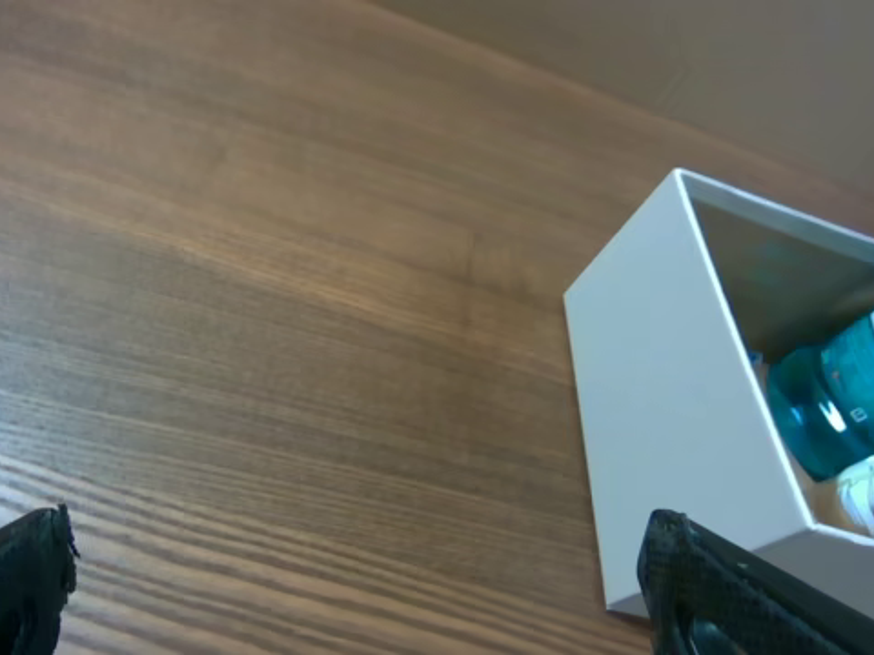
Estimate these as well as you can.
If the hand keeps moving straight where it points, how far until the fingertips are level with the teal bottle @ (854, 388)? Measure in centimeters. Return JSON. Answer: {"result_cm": 19.7}
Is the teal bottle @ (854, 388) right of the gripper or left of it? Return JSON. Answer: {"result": "right"}
